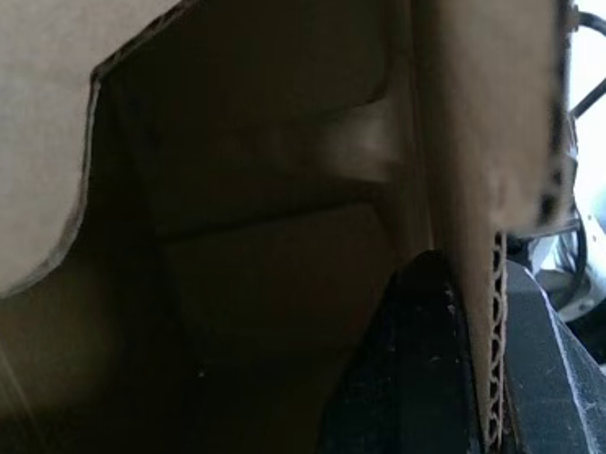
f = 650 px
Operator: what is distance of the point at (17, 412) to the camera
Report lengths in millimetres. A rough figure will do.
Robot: 136
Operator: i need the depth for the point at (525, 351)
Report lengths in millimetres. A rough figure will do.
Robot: 67
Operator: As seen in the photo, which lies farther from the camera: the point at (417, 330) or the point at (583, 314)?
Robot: point at (583, 314)
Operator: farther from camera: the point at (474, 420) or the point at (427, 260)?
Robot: point at (427, 260)
